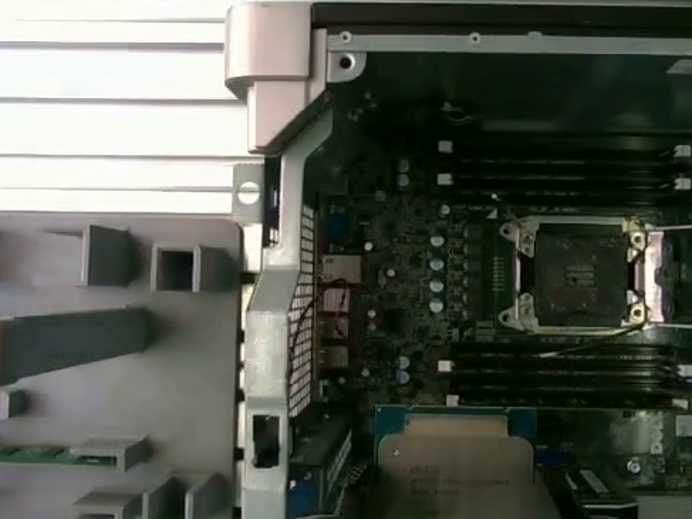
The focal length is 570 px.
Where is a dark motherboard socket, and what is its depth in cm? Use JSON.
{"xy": [573, 275], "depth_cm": 35.8}
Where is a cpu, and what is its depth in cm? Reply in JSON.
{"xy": [452, 501], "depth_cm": 15.2}
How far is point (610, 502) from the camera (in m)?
0.289
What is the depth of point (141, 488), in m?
0.372
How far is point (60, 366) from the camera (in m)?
0.291
